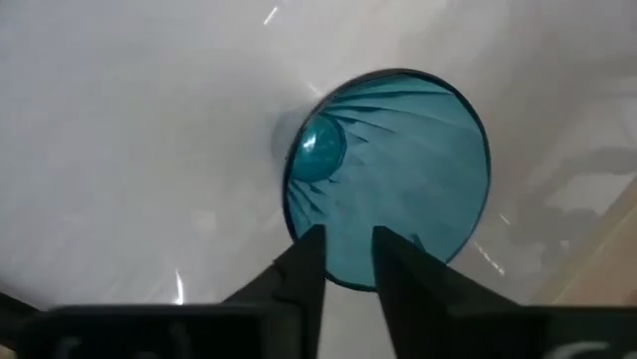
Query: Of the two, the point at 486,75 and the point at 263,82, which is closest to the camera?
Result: The point at 263,82 is nearer the lens.
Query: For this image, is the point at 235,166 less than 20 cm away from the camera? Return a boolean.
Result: False
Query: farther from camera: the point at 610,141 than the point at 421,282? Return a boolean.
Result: True
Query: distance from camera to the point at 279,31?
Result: About 26.1 cm.
